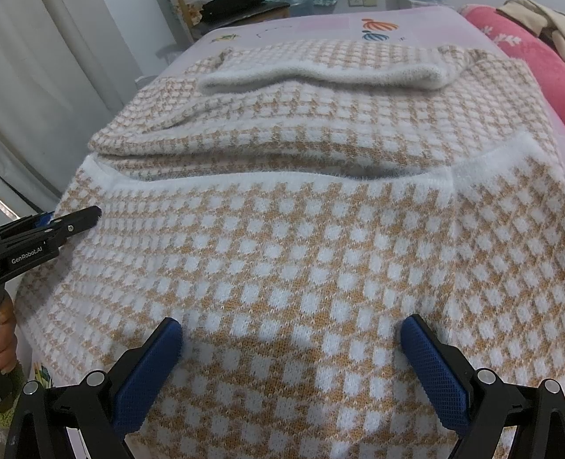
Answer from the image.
**Question:** Find the depth of pixel [168, 82]. A rough figure will do.
**Answer:** About 258 millimeters from the camera.

**Question:** How far is pixel [243, 267] from me, looking through this camera? A rough figure will do.
**Answer:** 127 millimeters or so.

**Question:** Find which of pixel [194, 34] and pixel [208, 450] lies farther from the camera.
**Answer:** Farther: pixel [194, 34]

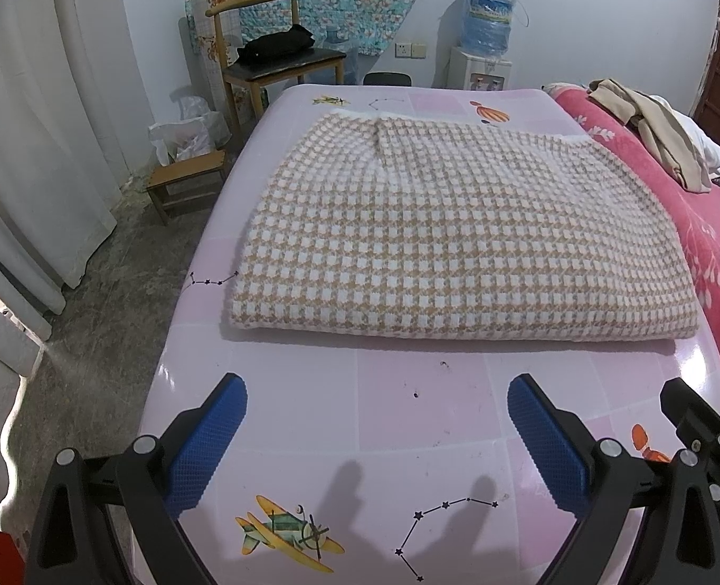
**Question:** Find the depth of pixel [599, 166]. A rough figure will do.
**Answer:** About 311 millimeters from the camera.

**Question:** How far is pixel [472, 350] from me, looking through this camera? A rough figure will do.
**Answer:** 237 millimeters or so.

**Question:** Find which of pixel [480, 359] and pixel [598, 189] lies farther from the camera.
**Answer:** Farther: pixel [598, 189]

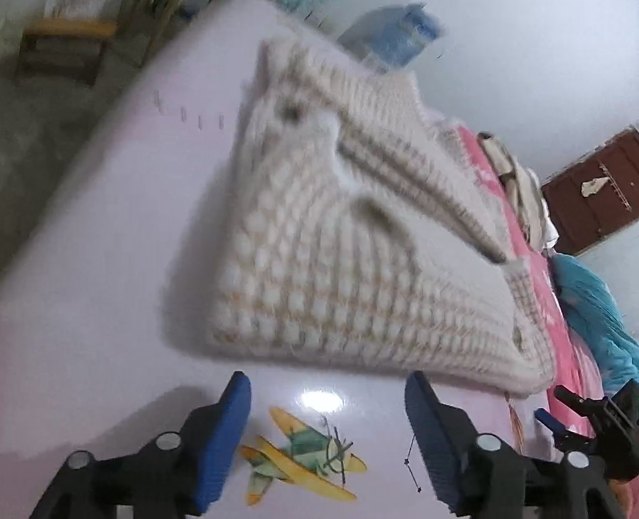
**Question:** Find the depth of pixel [282, 298]. A rough figure will do.
**Answer:** About 144 millimeters from the camera.

**Question:** How far is pixel [427, 348] from me, looking through this camera? A rough figure will do.
**Answer:** 189 millimeters or so.

**Question:** Find which of pixel [269, 319] and pixel [421, 502] lies farther from the camera.
**Answer:** Farther: pixel [421, 502]

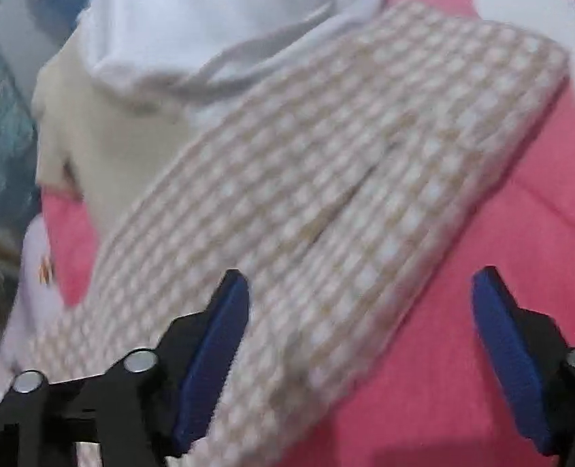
**Question:** Find the depth of pixel [195, 410]. A rough figure will do.
**Answer:** About 81 millimeters from the camera.

**Question:** How far is pixel [236, 48] from me, looking through this camera? A rough figure will do.
**Answer:** 236 millimeters or so.

**Question:** Find which of pixel [561, 415] and pixel [382, 248] lies farther from the camera.
**Answer:** Farther: pixel [382, 248]

